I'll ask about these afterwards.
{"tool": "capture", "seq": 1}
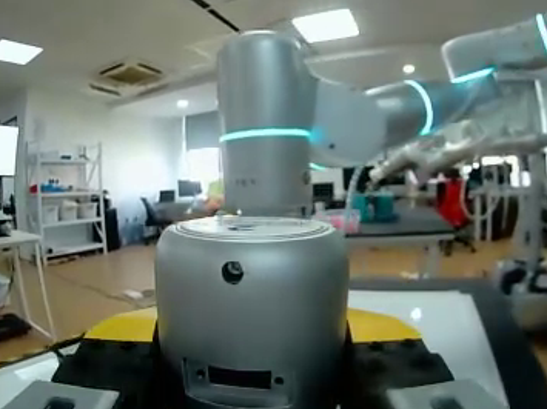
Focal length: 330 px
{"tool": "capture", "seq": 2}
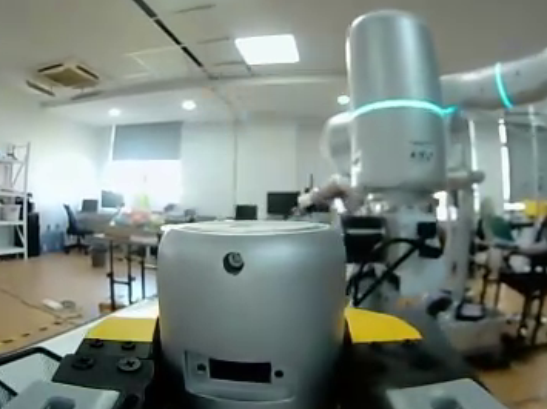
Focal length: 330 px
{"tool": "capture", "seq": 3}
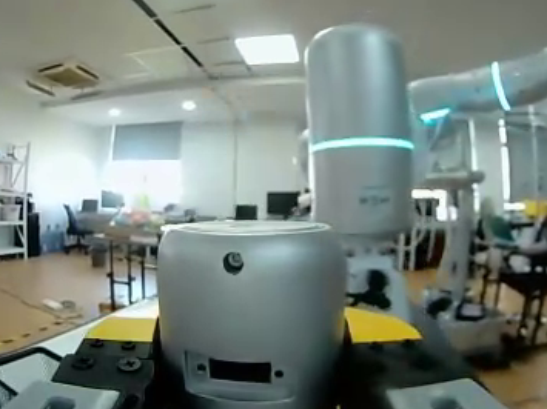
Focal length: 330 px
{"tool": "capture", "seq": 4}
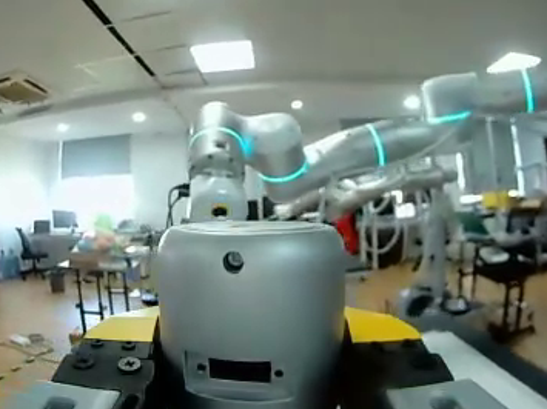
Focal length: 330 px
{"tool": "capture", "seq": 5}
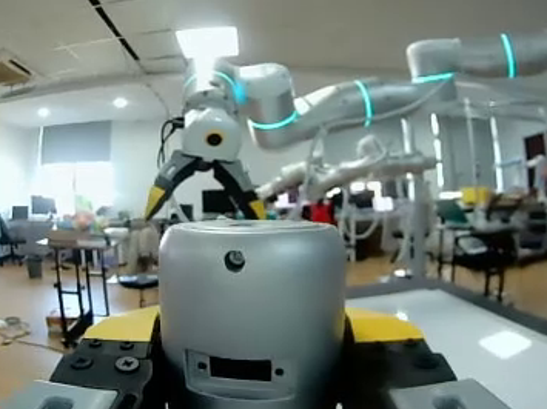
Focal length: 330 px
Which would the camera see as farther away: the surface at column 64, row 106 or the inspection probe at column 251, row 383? I think the surface at column 64, row 106.
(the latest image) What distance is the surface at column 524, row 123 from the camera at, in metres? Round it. 4.3 meters, roughly.
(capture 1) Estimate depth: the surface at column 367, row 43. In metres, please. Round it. It's 3.5 meters away.
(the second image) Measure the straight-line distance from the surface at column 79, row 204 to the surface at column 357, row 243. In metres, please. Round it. Around 6.3 meters.
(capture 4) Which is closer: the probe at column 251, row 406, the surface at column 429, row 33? I'd say the probe at column 251, row 406.
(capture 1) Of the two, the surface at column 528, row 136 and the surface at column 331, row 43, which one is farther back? Farther: the surface at column 331, row 43
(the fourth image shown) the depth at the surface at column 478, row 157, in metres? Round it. About 4.5 meters.
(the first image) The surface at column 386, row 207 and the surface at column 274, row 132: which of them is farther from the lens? It would be the surface at column 386, row 207.
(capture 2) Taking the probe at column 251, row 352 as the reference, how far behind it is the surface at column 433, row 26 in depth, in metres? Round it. About 2.4 meters further away.
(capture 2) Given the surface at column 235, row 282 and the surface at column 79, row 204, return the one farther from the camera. That's the surface at column 79, row 204.
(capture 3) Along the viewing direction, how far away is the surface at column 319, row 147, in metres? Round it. 0.3 meters from the camera.
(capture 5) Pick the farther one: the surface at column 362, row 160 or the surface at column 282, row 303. The surface at column 362, row 160 is more distant.
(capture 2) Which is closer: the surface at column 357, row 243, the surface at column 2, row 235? It looks like the surface at column 357, row 243 is nearer.
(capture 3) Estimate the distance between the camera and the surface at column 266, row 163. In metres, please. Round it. 5.2 meters, roughly.
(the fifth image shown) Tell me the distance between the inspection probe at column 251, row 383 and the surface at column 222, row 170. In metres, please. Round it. Just about 0.4 meters.
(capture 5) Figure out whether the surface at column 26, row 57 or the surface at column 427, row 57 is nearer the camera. The surface at column 427, row 57.
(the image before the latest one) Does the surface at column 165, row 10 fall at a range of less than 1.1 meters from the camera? No.
